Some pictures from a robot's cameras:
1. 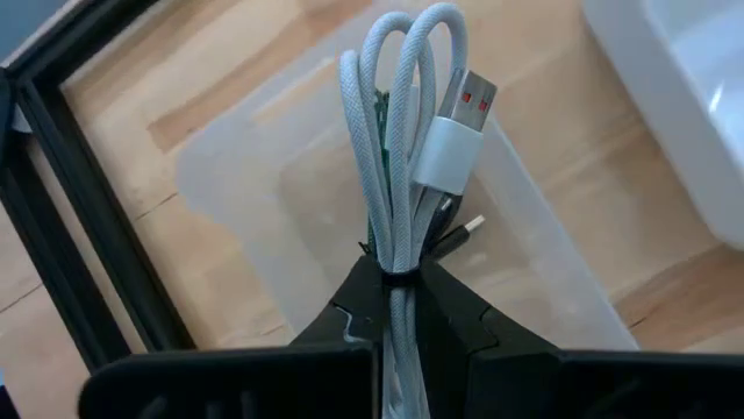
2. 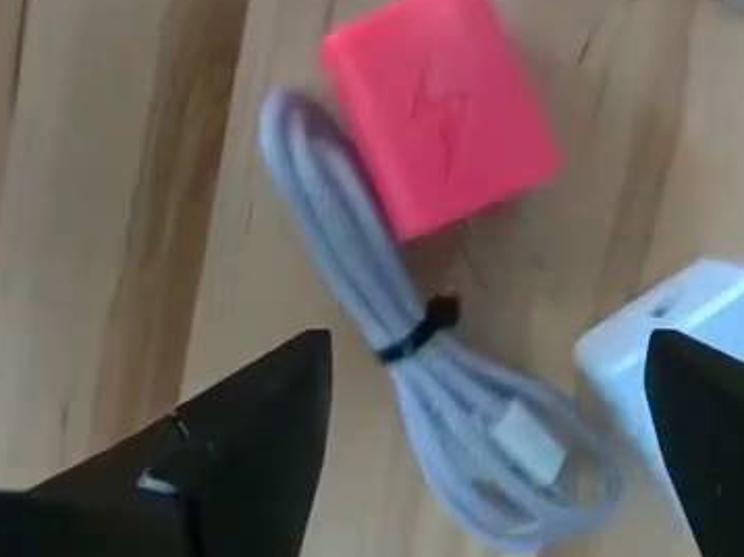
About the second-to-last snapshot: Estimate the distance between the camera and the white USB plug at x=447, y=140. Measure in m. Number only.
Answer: 0.096
